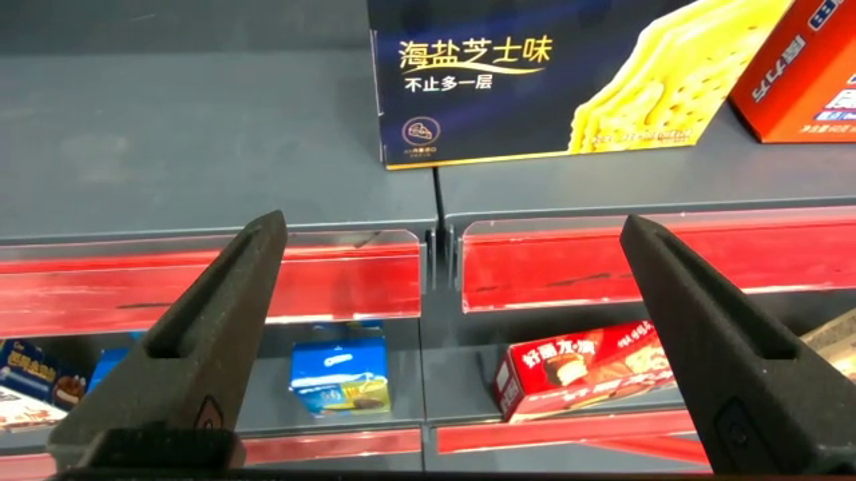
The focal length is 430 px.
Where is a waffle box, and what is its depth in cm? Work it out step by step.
Position in the image: (518, 79)
Edges: (376, 84), (732, 84)
Size in the image = 732 - 376 = 356 px
True size ~ 15.4 cm
Distance = focal length * true size / size in the image = 430 * 15.4 / 356 = 18.6 cm
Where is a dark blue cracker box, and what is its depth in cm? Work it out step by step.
Position in the image: (340, 382)
Edges: (290, 382), (387, 374)
Size in the image = sqrt((387 - 290)**2 + (382 - 374)**2) = 97 px
True size ~ 9.7 cm
Distance = focal length * true size / size in the image = 430 * 9.7 / 97 = 43.0 cm
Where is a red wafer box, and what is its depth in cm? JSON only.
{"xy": [563, 373], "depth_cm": 44.0}
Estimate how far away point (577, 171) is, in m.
0.208
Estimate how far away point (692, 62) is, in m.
0.176
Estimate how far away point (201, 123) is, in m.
0.233
